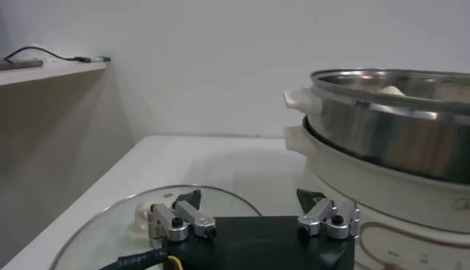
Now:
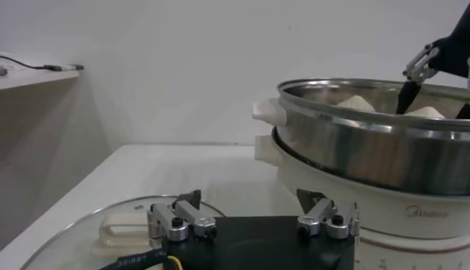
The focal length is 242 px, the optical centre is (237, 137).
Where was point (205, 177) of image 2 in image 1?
[230, 168]
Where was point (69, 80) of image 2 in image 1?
[97, 71]
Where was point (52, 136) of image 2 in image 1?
[80, 126]
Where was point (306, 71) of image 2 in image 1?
[332, 62]
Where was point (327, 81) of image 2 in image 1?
[361, 72]
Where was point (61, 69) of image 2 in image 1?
[90, 60]
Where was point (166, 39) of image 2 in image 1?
[191, 31]
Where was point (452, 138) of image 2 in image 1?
out of view
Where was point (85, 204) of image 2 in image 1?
[115, 191]
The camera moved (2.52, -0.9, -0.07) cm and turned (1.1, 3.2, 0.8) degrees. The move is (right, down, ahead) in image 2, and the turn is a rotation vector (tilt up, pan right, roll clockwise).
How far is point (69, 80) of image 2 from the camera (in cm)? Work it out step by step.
Same point in image 1: (97, 71)
Lens distortion: small
Corrected for the turn = (97, 71) rotated by (-1.1, -3.2, -0.8) degrees = (78, 76)
Parallax in x = 78 − 69 = 9 px, too small to triangulate
Depth by eye ≈ 64.4 cm
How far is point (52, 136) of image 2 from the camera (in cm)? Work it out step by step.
Same point in image 1: (80, 126)
Lens distortion: small
Corrected for the turn = (80, 126) rotated by (-1.1, -3.2, -0.8) degrees = (60, 133)
Parallax in x = 60 − 52 = 8 px, too small to triangulate
Depth by eye ≈ 69.8 cm
